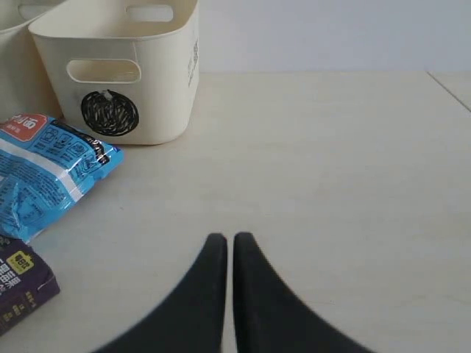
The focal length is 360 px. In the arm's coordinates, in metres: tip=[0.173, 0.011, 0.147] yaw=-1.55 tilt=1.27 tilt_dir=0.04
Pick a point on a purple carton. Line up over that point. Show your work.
Purple carton: at (22, 284)
Going straight down, the gripper lands: below the picture
Offset right in the picture ≈ -0.160 m
Offset up in the picture ≈ 0.087 m
Picture right, in the arm's axes = (cos(yaw), sin(yaw)) = (cos(-1.55), sin(-1.55)) = (0.021, -1.000)
Picture up, in the arm's axes = (-sin(yaw), cos(yaw)) = (1.000, 0.021)
Move = offset right × picture right + offset up × picture up = -0.160 × (0.021, -1.000) + 0.087 × (1.000, 0.021) = (0.084, 0.162) m
Goal = tip + move = (0.173, 0.011) + (0.084, 0.162) = (0.257, 0.173) m
Distance to move = √(0.084² + 0.162²) = 0.182 m
Already lined up (within 0.02 m)? 0.182 ≥ 0.02, so no
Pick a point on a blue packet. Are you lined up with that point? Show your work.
Blue packet: at (44, 172)
Going straight down, the gripper lands: below the picture
Offset right in the picture ≈ -0.182 m
Offset up in the picture ≈ 0.196 m
Picture right, in the arm's axes = (cos(yaw), sin(yaw)) = (cos(-1.55), sin(-1.55)) = (0.021, -1.000)
Picture up, in the arm's axes = (-sin(yaw), cos(yaw)) = (1.000, 0.021)
Move = offset right × picture right + offset up × picture up = -0.182 × (0.021, -1.000) + 0.196 × (1.000, 0.021) = (0.192, 0.186) m
Goal = tip + move = (0.173, 0.011) + (0.192, 0.186) = (0.365, 0.197) m
Distance to move = √(0.192² + 0.186²) = 0.267 m
Lined up (within 0.02 m)? 0.267 ≥ 0.02, so no
